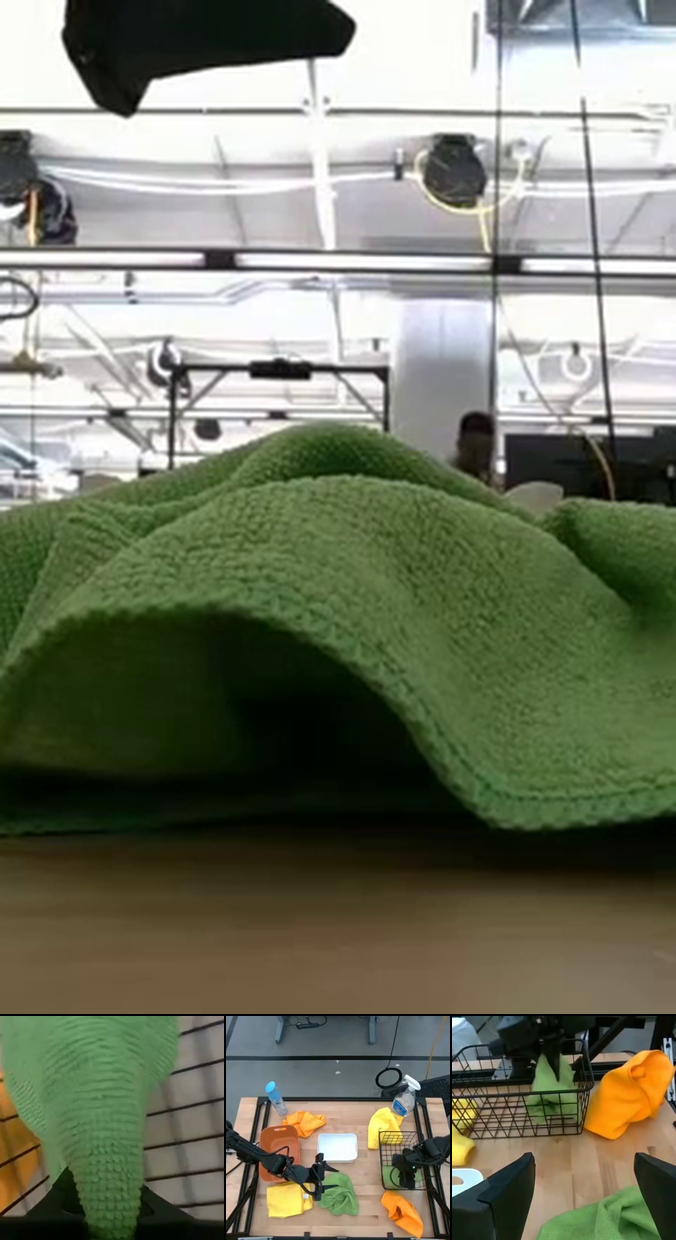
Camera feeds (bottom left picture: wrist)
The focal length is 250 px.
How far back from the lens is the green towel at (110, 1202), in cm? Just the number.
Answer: 6.5
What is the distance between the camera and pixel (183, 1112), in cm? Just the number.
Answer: 18.8
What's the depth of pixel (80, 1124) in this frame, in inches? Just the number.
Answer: 2.8
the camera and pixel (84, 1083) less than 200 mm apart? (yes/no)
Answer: yes
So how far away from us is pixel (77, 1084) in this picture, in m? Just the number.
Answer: 0.072
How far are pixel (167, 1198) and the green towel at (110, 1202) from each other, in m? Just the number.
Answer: 0.147
